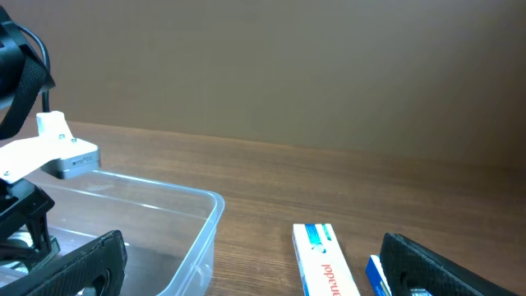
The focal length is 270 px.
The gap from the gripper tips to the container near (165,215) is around 0.26 m.
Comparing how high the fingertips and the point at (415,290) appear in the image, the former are higher.
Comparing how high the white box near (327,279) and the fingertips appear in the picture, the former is lower.
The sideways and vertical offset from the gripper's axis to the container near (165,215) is 0.12 m left and 0.14 m down.
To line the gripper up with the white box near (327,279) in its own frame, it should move 0.07 m right and 0.17 m down.
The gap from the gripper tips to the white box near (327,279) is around 0.22 m.
